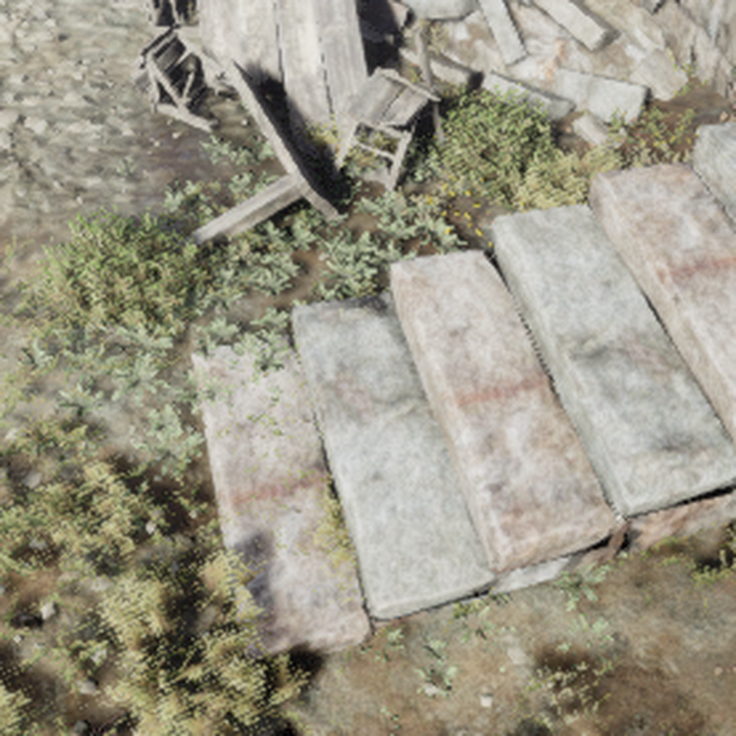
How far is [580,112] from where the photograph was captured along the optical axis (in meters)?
8.30

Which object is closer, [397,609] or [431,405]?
[397,609]

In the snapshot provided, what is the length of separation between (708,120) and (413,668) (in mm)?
5726

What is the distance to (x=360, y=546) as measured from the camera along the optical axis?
4.95 m

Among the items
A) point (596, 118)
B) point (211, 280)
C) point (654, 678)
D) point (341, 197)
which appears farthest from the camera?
point (596, 118)

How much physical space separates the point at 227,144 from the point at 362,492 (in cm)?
403

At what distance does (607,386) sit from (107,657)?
10.9ft

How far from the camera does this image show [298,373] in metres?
6.13

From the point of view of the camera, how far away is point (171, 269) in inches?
251

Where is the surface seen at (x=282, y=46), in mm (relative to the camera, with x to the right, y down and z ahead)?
(-724, -2889, 8198)

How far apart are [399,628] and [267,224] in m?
3.58

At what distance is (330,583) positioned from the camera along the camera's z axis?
5078 millimetres

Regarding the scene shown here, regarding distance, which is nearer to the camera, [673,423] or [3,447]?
[673,423]

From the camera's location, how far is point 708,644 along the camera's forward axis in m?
4.69

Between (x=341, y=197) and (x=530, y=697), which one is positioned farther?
(x=341, y=197)

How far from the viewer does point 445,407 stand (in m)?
5.28

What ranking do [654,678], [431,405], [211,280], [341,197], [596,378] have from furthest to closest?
[341,197] > [211,280] > [431,405] > [596,378] > [654,678]

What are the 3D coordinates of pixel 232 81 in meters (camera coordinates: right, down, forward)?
(-1.08, -2.34, 7.48)

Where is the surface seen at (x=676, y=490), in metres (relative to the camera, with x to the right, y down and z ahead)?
(1.75, 0.70, 4.60)

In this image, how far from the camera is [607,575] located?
508 centimetres

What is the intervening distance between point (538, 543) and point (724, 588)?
129 cm

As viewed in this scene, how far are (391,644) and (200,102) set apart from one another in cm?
560

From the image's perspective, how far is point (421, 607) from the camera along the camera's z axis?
4865 millimetres
